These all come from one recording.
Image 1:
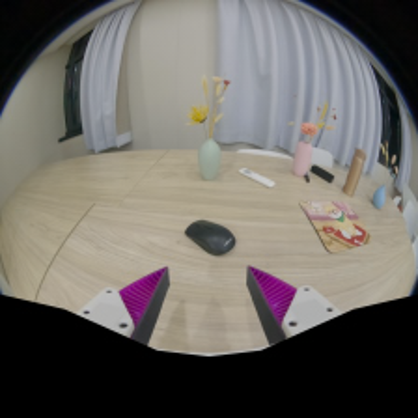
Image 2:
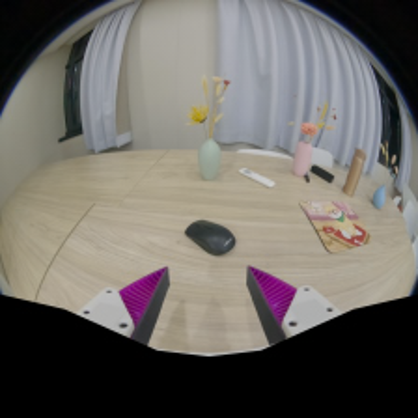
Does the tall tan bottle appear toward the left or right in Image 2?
Right.
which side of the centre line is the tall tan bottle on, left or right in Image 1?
Right.
